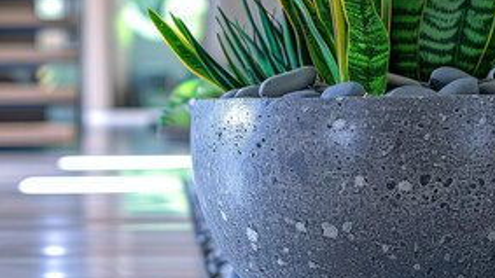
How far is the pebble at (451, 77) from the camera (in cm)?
119.7
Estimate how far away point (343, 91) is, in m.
1.162
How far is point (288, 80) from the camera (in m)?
1.253
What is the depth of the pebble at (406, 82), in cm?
120.9
